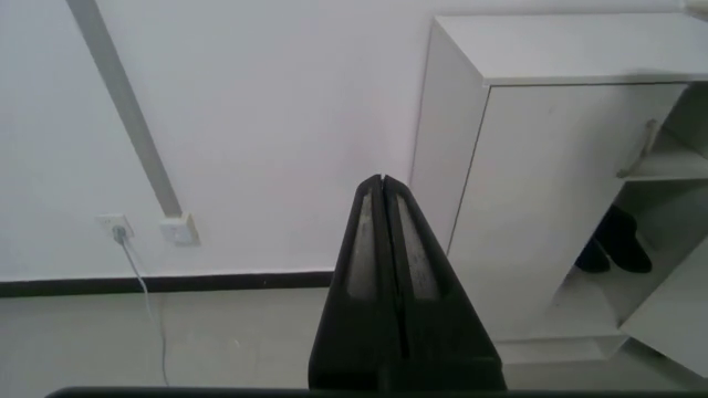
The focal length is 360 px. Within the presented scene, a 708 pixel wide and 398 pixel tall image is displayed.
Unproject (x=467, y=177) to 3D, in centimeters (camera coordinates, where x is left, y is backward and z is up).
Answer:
(-13.9, -43.2, 3.2)

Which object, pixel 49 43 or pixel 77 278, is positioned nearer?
pixel 49 43

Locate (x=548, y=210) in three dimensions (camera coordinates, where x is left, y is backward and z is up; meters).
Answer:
(-0.266, -0.485, -0.009)

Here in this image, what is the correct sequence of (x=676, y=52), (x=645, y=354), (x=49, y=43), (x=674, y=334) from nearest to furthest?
(x=676, y=52) < (x=49, y=43) < (x=674, y=334) < (x=645, y=354)

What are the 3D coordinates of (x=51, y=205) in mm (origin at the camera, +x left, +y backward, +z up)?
(604, -717, -2)

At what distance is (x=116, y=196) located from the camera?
0.713m

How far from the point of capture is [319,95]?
2.007 feet

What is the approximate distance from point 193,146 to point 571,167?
602 mm

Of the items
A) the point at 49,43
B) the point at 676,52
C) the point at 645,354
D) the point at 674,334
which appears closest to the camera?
the point at 676,52

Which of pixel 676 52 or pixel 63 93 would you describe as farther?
pixel 63 93

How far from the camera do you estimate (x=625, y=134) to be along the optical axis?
0.413 metres

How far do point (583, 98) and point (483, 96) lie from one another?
0.112 m

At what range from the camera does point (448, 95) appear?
1.553 feet

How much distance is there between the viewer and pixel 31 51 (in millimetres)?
536

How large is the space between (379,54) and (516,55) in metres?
0.241

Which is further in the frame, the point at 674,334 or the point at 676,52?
the point at 674,334

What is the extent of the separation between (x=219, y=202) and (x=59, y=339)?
519 millimetres

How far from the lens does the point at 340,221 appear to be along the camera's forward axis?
791 mm

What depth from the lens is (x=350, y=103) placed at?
0.626 metres

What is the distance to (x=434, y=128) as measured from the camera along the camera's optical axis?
55.3cm

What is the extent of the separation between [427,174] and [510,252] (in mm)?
178

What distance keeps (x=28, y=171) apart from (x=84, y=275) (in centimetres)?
30.4

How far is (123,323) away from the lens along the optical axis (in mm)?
853
